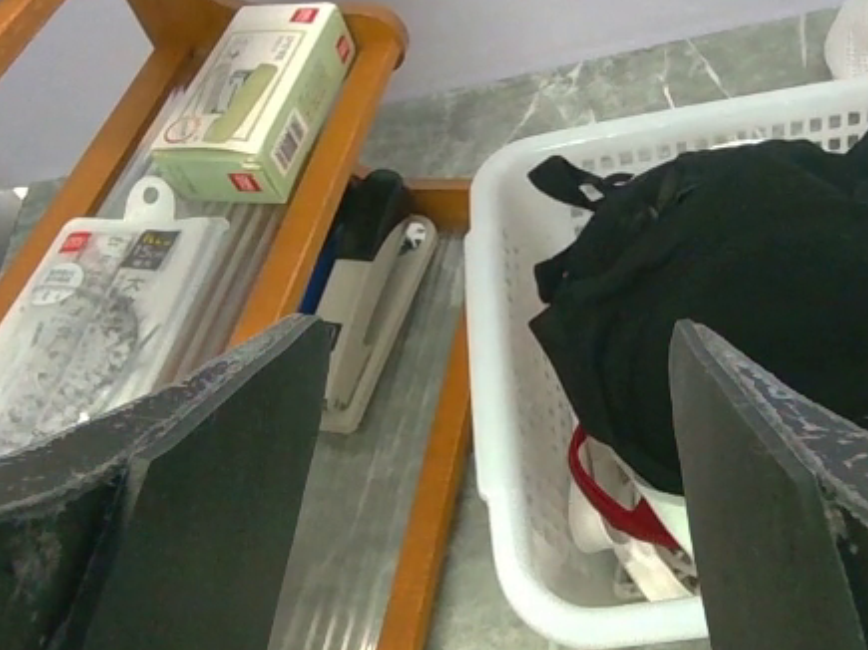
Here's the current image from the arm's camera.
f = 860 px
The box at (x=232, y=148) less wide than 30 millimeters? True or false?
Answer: false
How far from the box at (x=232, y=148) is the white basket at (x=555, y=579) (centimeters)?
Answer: 22.6
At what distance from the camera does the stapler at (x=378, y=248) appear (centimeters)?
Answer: 49.9
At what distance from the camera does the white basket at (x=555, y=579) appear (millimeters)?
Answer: 333
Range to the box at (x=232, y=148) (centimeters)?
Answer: 37.7
